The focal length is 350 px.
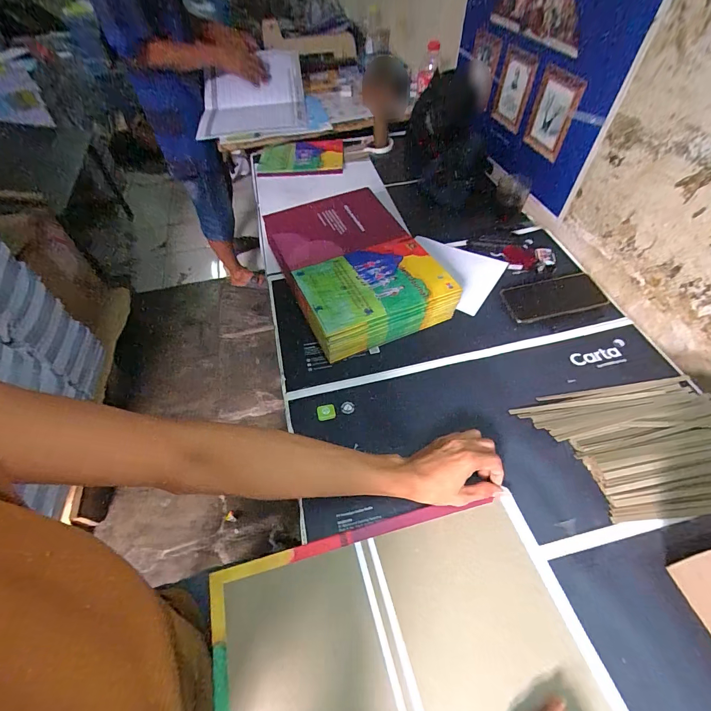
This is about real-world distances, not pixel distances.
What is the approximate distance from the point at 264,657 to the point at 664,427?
586 millimetres

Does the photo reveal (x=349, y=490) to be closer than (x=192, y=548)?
Yes

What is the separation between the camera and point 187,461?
336 millimetres

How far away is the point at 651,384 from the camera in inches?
21.81

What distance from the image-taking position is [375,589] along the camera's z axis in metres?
0.40

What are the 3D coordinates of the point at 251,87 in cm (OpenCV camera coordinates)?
(-37.6, -96.5, 127.3)

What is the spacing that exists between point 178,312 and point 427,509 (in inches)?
70.72

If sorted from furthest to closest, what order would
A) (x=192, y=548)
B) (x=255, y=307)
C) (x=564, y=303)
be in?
1. (x=255, y=307)
2. (x=192, y=548)
3. (x=564, y=303)

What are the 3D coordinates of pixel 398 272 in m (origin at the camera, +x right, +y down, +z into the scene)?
(0.074, -0.143, 0.609)

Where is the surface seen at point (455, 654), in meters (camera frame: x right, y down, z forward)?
(0.105, 0.314, 0.371)

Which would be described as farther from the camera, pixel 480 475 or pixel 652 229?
pixel 652 229

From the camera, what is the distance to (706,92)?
0.55 m

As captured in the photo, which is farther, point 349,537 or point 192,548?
point 192,548

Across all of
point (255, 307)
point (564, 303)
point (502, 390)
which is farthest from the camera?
point (255, 307)

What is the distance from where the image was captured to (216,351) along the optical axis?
5.548 feet

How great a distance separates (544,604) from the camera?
0.39m

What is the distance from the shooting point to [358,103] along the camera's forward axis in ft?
4.73

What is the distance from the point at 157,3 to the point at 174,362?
50.95 inches

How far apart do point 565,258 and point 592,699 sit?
69.7 centimetres

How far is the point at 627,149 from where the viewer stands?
2.240 feet

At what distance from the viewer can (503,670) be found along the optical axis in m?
0.36

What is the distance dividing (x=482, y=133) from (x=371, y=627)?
1298mm

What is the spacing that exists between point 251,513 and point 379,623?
966 millimetres
